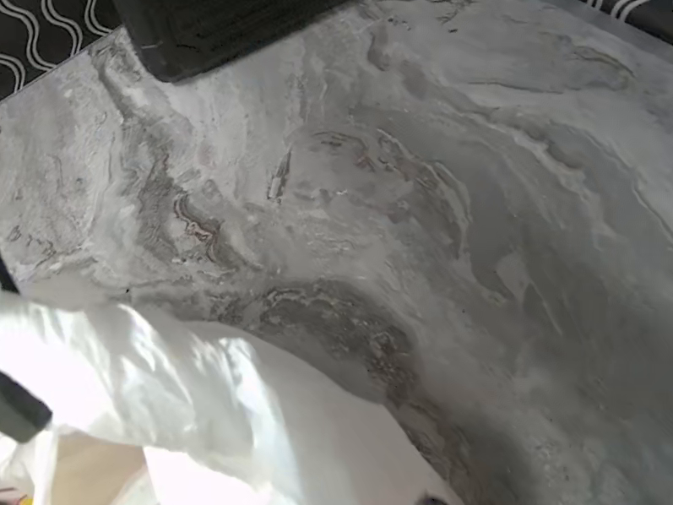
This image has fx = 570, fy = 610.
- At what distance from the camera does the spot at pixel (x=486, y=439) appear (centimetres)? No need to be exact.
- Roughly 37 centimetres.
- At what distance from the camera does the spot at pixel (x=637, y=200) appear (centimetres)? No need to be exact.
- Roughly 45 centimetres.
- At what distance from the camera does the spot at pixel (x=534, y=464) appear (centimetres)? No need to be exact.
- Roughly 37 centimetres.
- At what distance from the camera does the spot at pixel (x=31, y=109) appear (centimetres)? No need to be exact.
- Roughly 54 centimetres.
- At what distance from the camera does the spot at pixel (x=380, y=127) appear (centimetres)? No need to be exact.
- Roughly 50 centimetres.
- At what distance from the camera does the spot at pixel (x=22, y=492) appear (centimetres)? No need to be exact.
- Roughly 19 centimetres.
